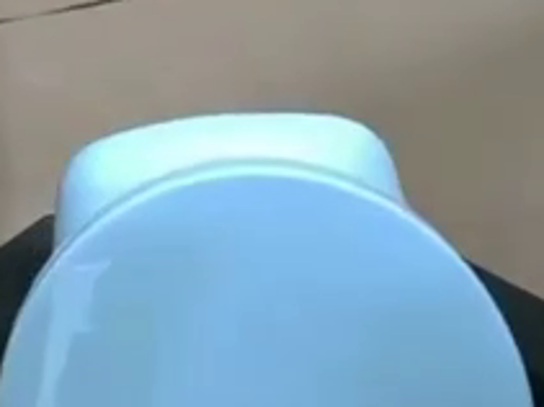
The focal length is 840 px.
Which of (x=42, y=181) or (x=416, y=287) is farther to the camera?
(x=42, y=181)

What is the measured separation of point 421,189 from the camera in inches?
6.95

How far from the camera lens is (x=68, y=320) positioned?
0.062 meters

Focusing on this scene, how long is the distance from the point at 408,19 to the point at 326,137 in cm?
9.8

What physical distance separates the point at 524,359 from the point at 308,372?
0.020 metres

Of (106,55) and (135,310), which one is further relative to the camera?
(106,55)

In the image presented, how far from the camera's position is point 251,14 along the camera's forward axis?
179 mm

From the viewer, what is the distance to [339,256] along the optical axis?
2.54 inches

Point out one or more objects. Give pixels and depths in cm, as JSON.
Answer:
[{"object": "white medicine bottle", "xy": [261, 392], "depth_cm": 6.3}]

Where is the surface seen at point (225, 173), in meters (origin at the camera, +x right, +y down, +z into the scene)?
(-0.004, -0.002, 0.064)

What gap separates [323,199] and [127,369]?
0.063ft

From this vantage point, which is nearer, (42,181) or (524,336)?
(524,336)

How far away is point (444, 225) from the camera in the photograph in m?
0.176

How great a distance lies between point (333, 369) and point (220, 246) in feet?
0.040

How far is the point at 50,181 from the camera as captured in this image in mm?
185

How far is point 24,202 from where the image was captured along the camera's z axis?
0.609ft

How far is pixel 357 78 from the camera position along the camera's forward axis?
177 millimetres

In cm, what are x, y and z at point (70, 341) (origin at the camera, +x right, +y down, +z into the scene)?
(-1.5, 1.0, 6.2)
